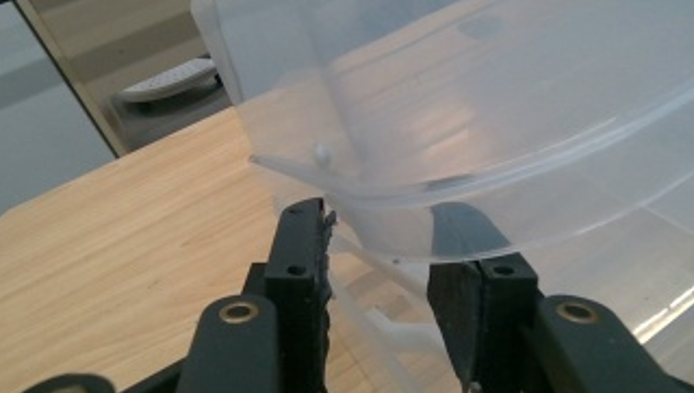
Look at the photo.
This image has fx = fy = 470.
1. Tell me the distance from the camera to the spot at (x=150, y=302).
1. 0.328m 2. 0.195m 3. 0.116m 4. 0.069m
1
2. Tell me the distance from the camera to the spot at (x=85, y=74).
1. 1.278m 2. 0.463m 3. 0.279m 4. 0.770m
1
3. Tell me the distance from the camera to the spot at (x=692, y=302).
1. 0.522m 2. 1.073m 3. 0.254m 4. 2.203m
3
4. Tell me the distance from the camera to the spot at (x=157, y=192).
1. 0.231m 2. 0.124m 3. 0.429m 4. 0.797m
3
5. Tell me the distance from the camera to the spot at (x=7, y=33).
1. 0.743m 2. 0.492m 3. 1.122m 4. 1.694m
3
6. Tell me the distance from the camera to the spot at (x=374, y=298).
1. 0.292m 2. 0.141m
1
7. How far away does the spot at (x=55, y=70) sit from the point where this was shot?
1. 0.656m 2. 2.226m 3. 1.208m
3
